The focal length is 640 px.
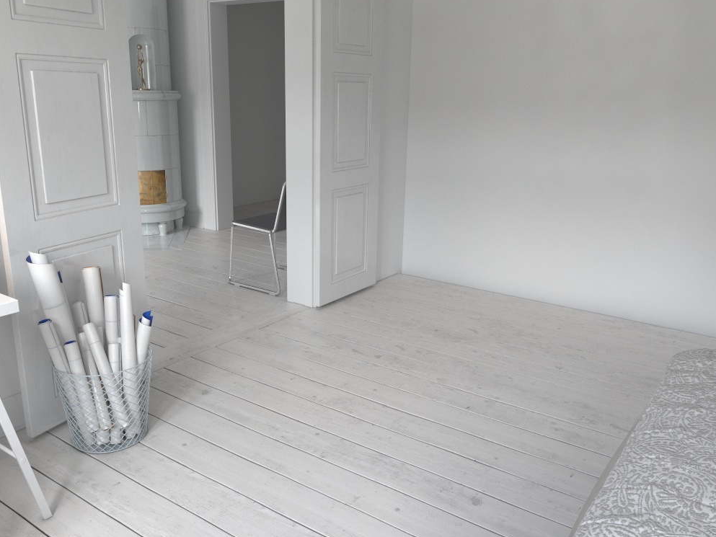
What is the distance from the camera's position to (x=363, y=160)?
4.29 meters

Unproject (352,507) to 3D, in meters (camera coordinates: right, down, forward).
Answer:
(-0.02, 0.82, 2.21)

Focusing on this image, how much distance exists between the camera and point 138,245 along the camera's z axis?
2.92 m

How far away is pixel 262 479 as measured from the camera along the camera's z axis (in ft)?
7.72

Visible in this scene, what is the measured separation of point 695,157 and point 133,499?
3471mm

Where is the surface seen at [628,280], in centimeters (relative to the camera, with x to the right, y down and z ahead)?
(174, 8, 412)

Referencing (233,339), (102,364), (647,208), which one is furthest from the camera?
(647,208)

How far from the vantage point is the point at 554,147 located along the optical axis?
4.20m

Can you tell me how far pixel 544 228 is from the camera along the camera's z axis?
4.36m

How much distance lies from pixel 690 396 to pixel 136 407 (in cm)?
200

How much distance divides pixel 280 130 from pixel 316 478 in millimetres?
6324

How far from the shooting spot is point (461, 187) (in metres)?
4.65

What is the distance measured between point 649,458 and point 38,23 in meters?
2.42

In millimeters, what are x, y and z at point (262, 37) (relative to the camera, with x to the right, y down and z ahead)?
(-1137, -2735, 7566)

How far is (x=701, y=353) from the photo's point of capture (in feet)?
6.88

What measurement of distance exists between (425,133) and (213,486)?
3170 millimetres

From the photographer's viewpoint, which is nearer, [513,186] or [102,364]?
[102,364]

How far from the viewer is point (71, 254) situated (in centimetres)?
260

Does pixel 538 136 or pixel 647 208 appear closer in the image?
pixel 647 208

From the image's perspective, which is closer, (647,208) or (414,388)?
(414,388)

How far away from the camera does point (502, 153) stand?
4.42 metres

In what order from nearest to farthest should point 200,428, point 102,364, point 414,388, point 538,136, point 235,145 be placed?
point 102,364 → point 200,428 → point 414,388 → point 538,136 → point 235,145

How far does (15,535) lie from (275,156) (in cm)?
647
